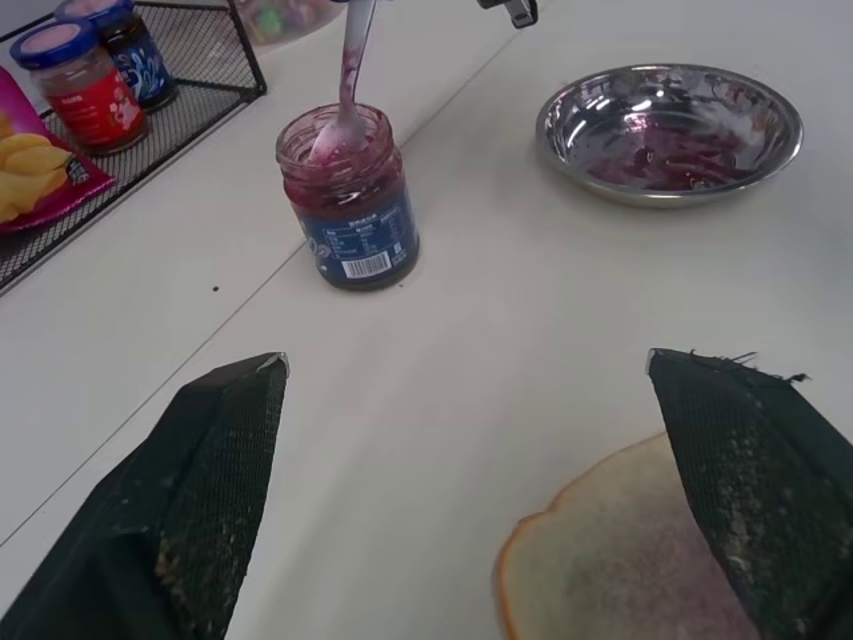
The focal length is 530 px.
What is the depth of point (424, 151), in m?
0.355
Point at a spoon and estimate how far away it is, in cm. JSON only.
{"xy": [341, 136], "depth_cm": 23.0}
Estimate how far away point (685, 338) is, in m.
0.228
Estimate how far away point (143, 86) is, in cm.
43.7
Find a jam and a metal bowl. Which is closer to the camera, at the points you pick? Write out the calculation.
Jam: at (351, 203), depth ≈ 23.2 cm
Metal bowl: at (661, 136), depth ≈ 31.6 cm
Comparison: 23.2 < 31.6
Closer: jam
